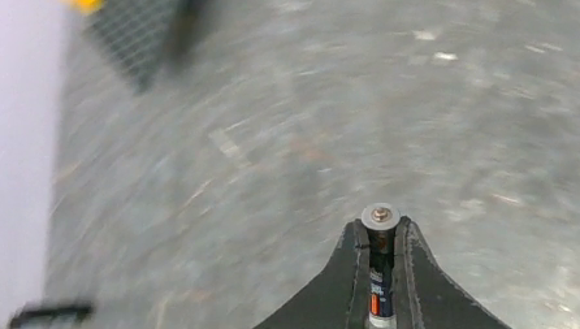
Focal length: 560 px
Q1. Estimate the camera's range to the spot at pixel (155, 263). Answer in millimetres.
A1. 598 mm

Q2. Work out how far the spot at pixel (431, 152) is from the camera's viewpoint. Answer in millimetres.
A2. 370 mm

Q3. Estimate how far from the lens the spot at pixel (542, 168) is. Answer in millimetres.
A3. 311 mm

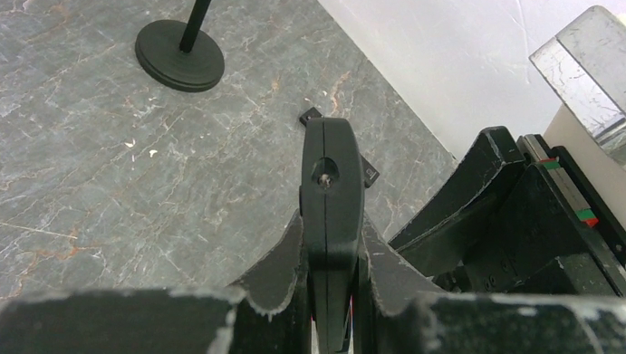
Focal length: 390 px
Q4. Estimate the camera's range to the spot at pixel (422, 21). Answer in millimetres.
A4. 760 mm

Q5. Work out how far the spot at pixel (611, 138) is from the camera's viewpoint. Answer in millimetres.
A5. 95 mm

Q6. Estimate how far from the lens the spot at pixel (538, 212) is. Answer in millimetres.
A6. 146 mm

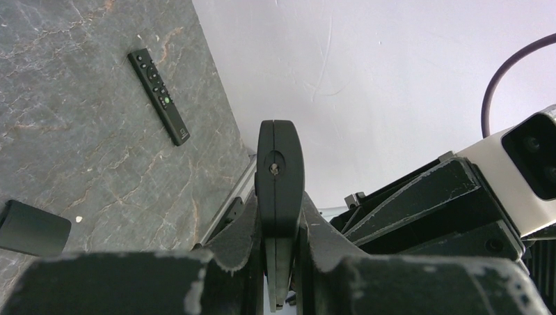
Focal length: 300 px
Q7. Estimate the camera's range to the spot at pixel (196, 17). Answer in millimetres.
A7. 649 mm

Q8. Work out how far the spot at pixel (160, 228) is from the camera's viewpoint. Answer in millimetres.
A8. 423 mm

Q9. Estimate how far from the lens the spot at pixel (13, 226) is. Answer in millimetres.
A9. 254 mm

